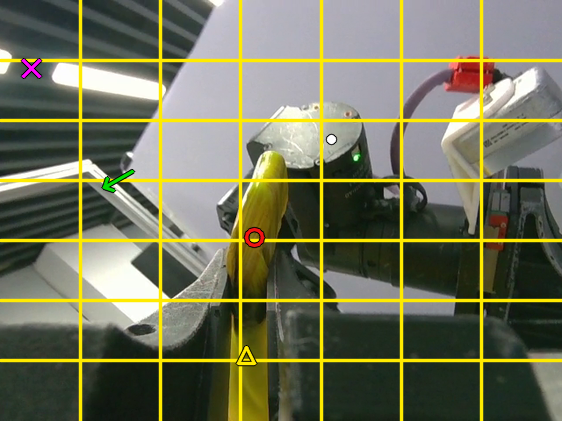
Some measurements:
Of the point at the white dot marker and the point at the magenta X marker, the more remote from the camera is the point at the magenta X marker.
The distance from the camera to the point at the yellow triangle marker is 11.3 cm.
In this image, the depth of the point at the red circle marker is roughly 11.2 cm.
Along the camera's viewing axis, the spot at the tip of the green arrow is 88.5 cm out.
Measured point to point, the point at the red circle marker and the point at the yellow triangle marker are 3.6 cm apart.
